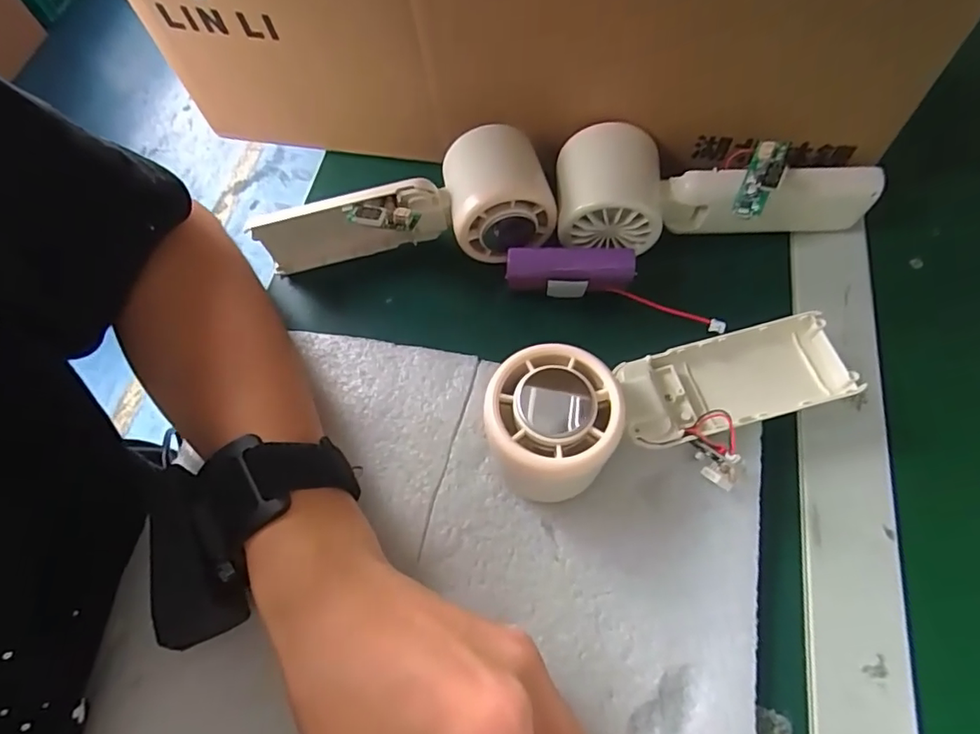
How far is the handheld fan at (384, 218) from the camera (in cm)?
30.3
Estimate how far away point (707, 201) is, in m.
0.27
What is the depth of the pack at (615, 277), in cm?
29.2
